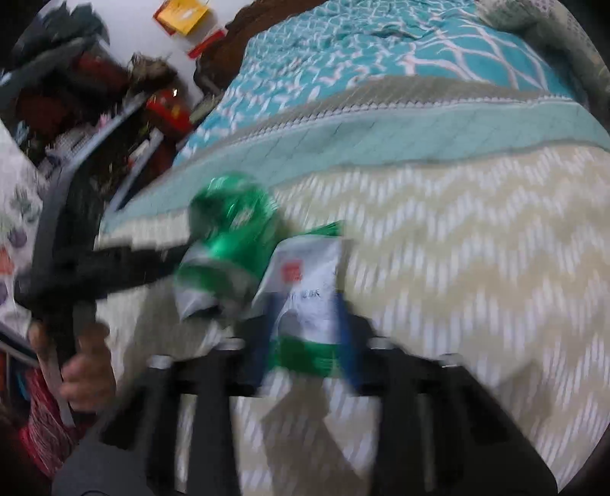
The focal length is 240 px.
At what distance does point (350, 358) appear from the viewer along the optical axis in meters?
0.07

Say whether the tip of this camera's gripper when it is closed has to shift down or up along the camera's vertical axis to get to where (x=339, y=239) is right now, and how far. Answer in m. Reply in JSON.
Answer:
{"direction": "up", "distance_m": 0.041}

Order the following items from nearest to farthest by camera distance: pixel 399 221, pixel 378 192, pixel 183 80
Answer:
pixel 399 221, pixel 378 192, pixel 183 80

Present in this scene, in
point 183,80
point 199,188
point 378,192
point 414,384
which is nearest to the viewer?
point 414,384

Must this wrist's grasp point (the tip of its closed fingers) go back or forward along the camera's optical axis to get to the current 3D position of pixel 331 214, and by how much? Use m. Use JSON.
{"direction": "forward", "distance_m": 0.051}

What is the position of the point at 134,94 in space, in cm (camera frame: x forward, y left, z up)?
(111.9, 125.7, 112.1)

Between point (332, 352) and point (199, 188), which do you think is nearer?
point (332, 352)

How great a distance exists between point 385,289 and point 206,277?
105mm

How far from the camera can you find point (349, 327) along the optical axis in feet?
0.29

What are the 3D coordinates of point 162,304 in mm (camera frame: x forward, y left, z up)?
(222, 158, -64)

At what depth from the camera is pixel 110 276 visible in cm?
11.2

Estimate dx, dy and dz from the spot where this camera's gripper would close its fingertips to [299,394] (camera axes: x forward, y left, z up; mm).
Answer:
(-17, 4, -45)

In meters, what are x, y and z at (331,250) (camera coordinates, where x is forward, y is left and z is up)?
(0.146, -0.016, -0.003)

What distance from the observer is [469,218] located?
12.3cm

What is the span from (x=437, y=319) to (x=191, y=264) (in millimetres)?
142

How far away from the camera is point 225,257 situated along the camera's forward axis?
0.434ft

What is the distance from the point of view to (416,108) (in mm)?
198

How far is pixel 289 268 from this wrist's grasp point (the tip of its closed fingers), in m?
0.03

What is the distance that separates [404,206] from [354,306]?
77 mm

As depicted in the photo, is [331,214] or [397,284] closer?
[397,284]

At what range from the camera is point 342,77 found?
1.390 ft

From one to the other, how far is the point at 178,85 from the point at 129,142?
0.66 metres

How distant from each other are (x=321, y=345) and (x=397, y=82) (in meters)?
0.30

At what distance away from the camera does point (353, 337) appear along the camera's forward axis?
0.08 meters

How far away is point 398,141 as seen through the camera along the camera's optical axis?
7.56 inches

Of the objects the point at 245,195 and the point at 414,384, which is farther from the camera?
the point at 245,195

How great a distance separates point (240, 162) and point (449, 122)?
0.26 m
